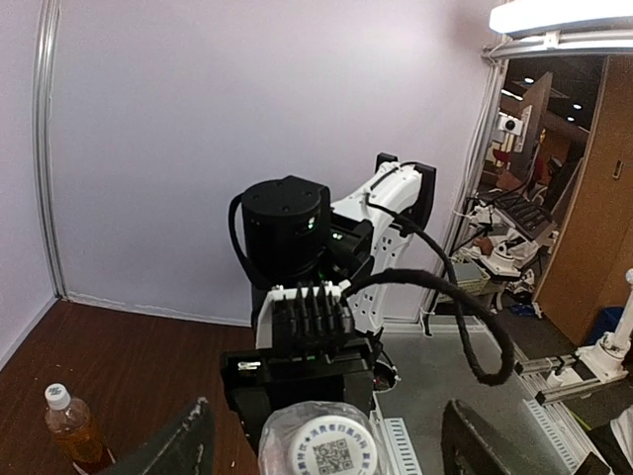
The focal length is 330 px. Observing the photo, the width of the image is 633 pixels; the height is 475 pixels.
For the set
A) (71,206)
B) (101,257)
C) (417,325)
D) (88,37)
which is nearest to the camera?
(88,37)

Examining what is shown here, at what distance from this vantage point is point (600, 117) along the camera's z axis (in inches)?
77.47

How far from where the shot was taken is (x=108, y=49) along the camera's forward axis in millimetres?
520

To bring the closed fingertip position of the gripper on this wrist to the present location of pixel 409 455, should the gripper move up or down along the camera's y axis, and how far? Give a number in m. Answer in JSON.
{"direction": "down", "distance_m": 0.313}

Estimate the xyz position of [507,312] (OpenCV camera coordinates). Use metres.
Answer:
(1.536, 0.541, 2.481)

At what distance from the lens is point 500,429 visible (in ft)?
1.837

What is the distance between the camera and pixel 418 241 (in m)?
0.788

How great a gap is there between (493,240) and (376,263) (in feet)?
3.115

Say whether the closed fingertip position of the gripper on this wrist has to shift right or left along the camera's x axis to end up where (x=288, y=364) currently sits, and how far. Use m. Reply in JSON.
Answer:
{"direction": "left", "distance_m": 0.023}

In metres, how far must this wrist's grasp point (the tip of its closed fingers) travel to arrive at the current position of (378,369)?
0.655

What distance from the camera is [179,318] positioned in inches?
29.13

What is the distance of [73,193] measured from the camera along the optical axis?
2.073ft

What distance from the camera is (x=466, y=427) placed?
0.245 ft

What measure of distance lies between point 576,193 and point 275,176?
283.9 cm

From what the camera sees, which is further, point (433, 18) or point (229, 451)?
point (433, 18)

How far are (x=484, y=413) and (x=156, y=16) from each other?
1.085 meters

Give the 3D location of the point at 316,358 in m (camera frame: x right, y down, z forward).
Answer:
(-0.006, 0.068, 0.197)

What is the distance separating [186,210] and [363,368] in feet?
2.018

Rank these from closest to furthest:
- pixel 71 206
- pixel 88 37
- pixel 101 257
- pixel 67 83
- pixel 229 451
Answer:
1. pixel 229 451
2. pixel 88 37
3. pixel 67 83
4. pixel 71 206
5. pixel 101 257

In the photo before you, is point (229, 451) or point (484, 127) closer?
point (229, 451)

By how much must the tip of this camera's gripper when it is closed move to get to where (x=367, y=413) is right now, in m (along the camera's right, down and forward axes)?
(0.024, 0.045, 0.088)

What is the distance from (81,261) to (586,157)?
3342mm

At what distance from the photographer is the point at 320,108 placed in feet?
2.090

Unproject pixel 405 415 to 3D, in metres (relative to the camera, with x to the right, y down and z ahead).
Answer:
(0.157, 0.328, 0.586)

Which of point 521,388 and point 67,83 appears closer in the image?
point 67,83

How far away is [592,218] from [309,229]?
114.59 inches

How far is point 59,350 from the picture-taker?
0.534 meters
